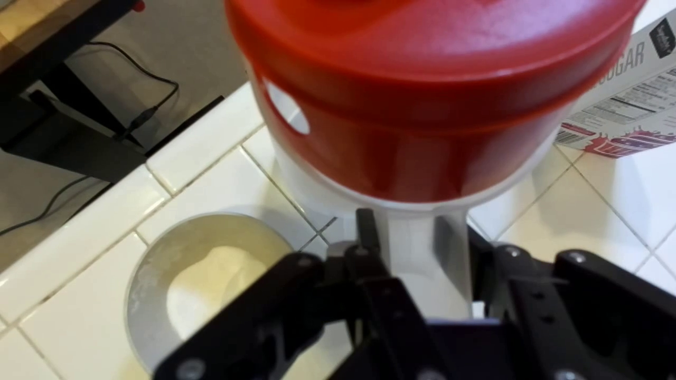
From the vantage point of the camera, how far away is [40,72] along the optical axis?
20.04 inches

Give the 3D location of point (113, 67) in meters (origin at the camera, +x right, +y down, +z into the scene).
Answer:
(-0.694, -0.378, 1.188)

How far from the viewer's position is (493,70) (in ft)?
0.291

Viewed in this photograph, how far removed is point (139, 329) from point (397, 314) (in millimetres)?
236

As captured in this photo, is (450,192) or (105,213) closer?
(450,192)

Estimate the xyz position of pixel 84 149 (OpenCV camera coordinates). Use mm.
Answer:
(-489, -80, 744)

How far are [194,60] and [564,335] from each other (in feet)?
4.342

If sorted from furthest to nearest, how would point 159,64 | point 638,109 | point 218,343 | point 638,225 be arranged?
point 159,64
point 638,225
point 638,109
point 218,343

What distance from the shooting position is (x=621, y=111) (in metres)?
0.283

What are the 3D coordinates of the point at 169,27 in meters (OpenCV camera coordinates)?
(-0.537, -0.517, 1.226)

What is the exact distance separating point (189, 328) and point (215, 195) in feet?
0.350

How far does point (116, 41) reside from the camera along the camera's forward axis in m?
1.196

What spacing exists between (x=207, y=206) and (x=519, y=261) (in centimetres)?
26.7

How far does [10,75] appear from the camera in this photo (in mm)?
481

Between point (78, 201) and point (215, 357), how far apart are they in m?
1.346

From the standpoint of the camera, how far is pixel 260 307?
3.86 inches

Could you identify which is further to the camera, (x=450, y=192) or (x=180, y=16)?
(x=180, y=16)

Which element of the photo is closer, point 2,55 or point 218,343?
point 218,343

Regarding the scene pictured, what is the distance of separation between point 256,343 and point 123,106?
1.294 m

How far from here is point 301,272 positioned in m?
0.113

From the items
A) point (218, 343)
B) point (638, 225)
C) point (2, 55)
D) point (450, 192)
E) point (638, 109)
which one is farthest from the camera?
point (2, 55)

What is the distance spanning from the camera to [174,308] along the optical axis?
29.1 cm

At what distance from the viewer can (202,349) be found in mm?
85
